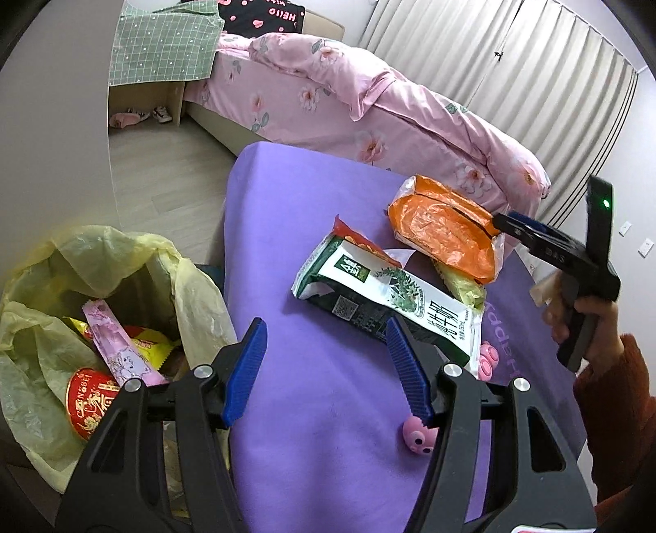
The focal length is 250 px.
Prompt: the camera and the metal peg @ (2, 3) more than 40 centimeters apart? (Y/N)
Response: Metal peg not visible

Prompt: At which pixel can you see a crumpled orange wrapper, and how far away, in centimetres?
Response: (443, 234), 26.2 centimeters

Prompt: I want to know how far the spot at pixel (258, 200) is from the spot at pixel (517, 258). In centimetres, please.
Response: Roughly 51.4 centimeters

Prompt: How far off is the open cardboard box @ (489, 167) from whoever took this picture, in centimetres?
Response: Can't see any open cardboard box

